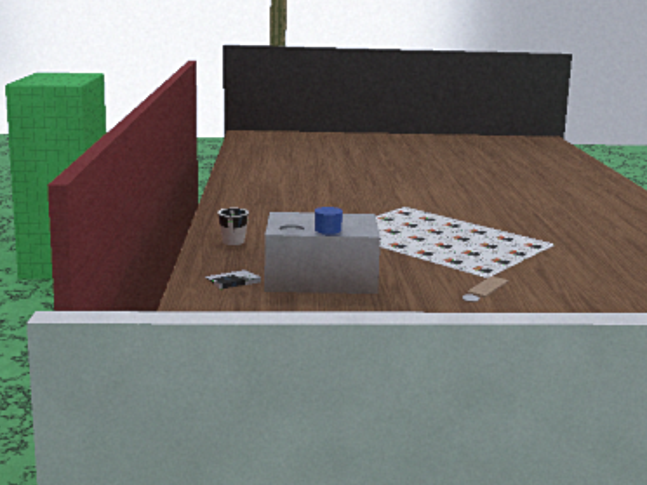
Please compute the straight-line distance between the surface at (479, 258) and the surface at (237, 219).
roughly 14.5 inches
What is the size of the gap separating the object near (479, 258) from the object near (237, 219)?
roughly 5.5 inches
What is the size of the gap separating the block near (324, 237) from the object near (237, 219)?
roughly 3.6 inches
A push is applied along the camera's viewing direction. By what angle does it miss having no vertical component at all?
roughly 18 degrees
